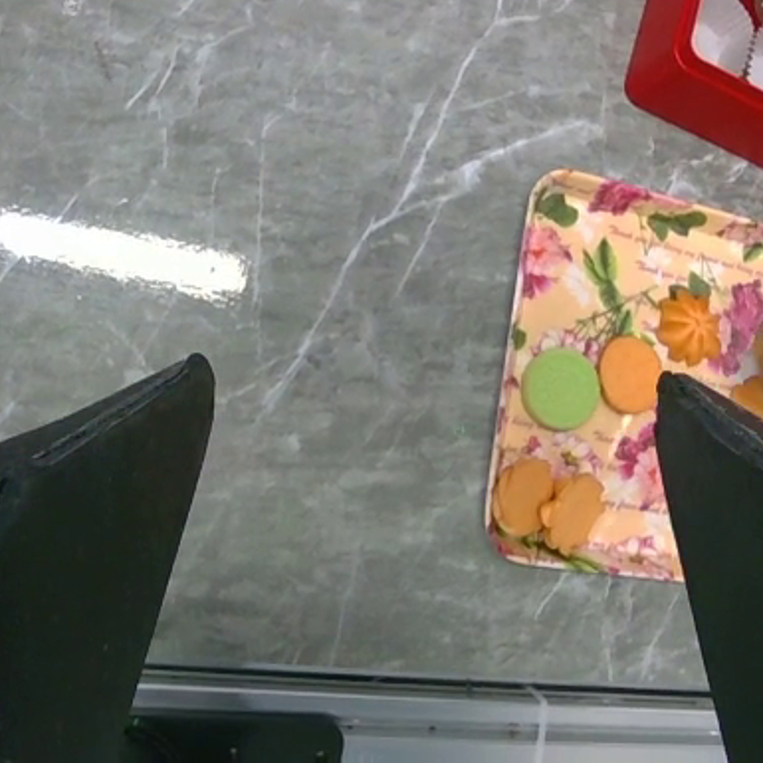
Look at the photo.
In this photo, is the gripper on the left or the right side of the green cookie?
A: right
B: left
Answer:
B
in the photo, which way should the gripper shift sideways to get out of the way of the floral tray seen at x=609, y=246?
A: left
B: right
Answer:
A
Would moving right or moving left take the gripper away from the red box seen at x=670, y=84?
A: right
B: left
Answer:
B
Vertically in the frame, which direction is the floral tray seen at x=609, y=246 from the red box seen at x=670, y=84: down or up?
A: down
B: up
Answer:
A
